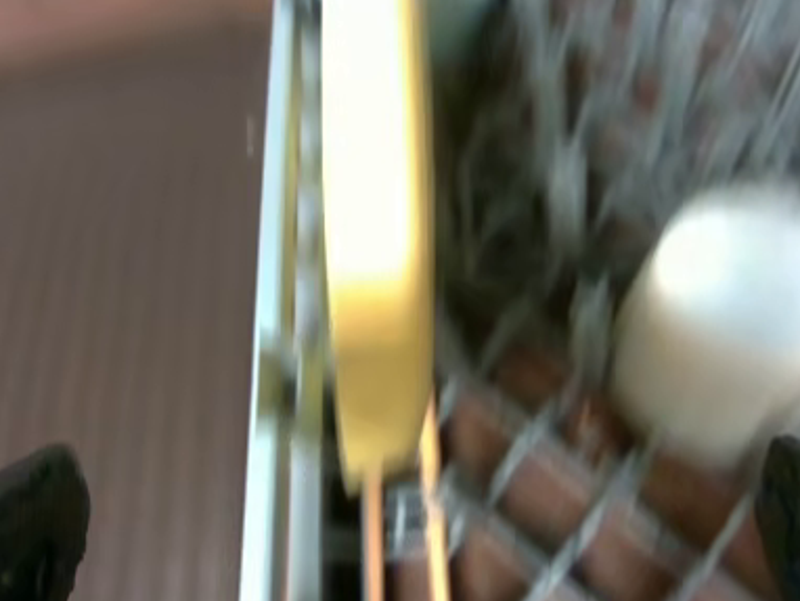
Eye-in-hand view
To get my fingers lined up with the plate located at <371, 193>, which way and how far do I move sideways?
Left 0.8 cm.
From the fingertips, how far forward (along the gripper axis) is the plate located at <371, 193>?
About 6.1 cm.
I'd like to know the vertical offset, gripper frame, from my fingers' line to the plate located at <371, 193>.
Up 2.4 cm.
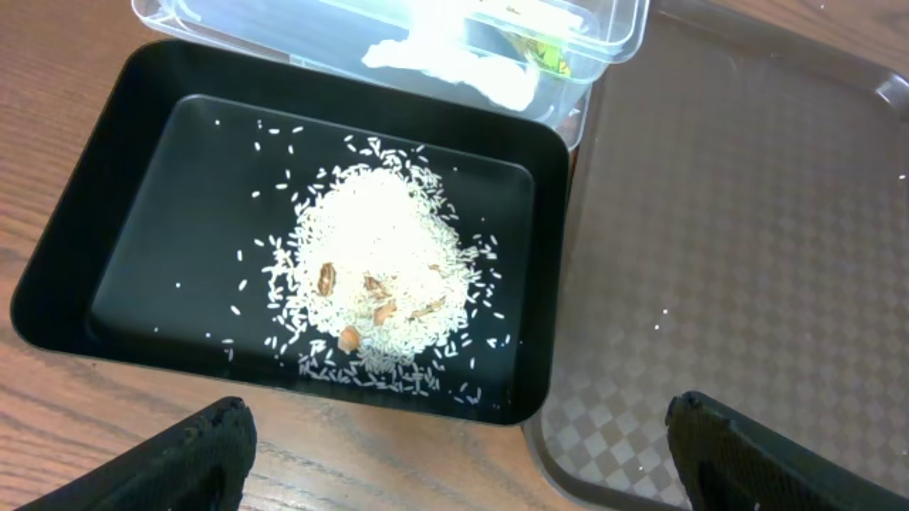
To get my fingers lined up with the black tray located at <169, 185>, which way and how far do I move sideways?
Left 18.1 cm.
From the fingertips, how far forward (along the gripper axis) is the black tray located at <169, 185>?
About 20.7 cm.
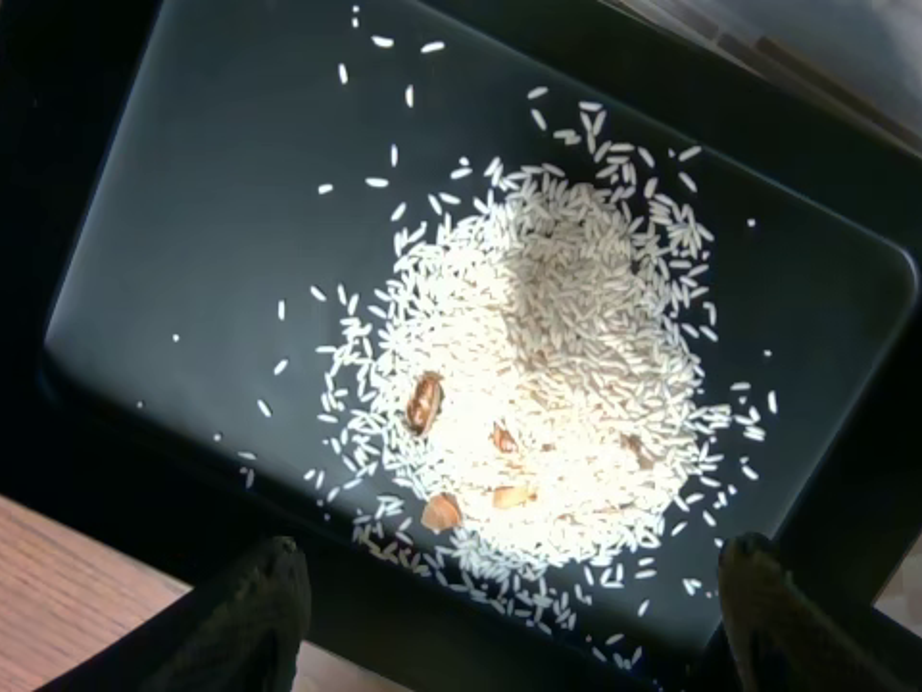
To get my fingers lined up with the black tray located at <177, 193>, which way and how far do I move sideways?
Left 10.5 cm.
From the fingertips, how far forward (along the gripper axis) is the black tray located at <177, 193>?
About 12.9 cm.
